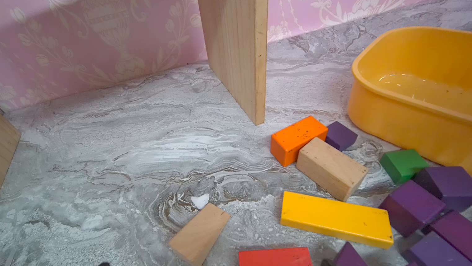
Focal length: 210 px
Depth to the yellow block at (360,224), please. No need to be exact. 19 cm.
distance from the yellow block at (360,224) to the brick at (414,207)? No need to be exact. 4 cm.
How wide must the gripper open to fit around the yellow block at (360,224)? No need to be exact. 3 cm.
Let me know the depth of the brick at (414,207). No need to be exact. 18 cm.
